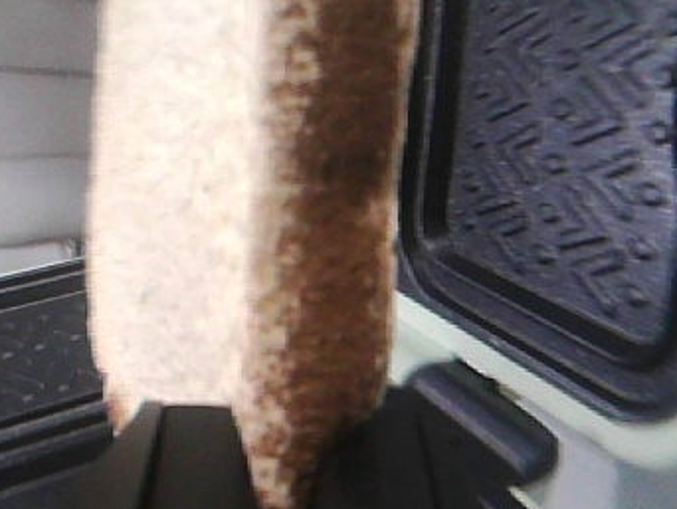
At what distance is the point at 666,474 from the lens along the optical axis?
0.30 metres

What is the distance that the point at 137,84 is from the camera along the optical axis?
15.0cm

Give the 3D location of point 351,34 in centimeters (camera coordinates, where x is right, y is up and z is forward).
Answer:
(0.1, 2.0, 9.1)

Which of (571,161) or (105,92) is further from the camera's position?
(571,161)

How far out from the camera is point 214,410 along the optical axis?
4.24 inches

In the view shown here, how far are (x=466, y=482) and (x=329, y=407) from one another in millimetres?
15

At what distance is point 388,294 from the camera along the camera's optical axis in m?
0.10

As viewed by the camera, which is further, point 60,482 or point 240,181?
point 60,482

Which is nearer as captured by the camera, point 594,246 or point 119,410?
point 119,410

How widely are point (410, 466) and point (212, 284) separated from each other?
3.9cm

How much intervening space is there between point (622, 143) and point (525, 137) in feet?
0.12

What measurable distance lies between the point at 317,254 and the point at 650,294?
0.504 feet

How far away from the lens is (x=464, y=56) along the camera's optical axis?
0.29 meters

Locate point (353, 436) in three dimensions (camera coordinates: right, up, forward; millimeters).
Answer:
(2, -19, 103)

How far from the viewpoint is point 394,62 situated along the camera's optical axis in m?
0.09

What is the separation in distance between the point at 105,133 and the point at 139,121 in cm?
2.0

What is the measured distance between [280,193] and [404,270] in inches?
8.85

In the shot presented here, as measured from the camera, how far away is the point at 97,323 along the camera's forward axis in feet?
0.56

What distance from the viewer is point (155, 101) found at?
0.14 meters

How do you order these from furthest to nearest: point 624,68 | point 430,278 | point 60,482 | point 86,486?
point 430,278
point 60,482
point 624,68
point 86,486

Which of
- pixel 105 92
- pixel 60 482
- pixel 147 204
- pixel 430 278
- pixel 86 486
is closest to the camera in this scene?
pixel 86 486

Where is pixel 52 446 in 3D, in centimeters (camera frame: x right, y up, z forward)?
(-8.1, -5.5, 27.3)

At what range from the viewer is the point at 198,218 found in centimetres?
12.9
